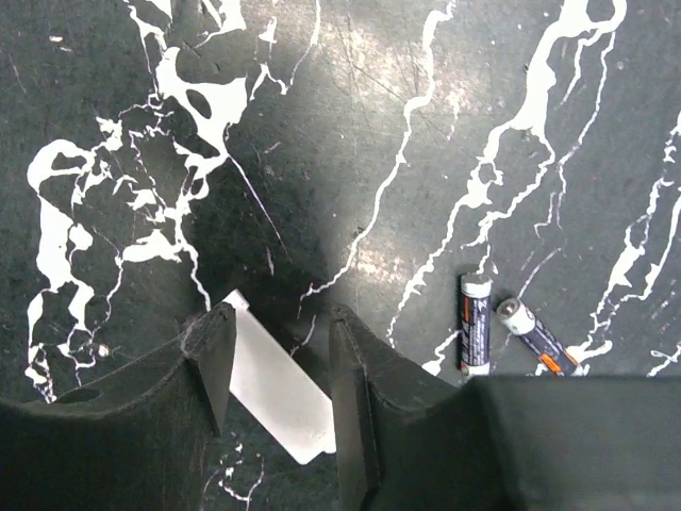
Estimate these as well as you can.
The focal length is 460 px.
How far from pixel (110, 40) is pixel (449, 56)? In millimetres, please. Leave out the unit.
100
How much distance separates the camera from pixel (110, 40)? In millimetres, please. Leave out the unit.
127
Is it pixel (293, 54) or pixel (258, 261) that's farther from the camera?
pixel (258, 261)
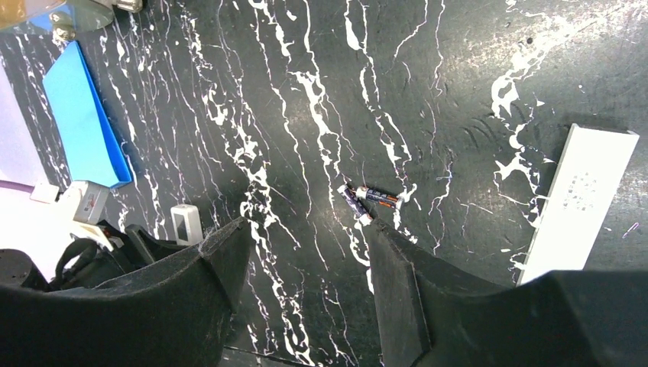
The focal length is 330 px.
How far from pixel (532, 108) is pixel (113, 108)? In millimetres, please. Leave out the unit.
532
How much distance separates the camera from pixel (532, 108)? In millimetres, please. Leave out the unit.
218
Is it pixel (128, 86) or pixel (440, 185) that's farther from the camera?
pixel (128, 86)
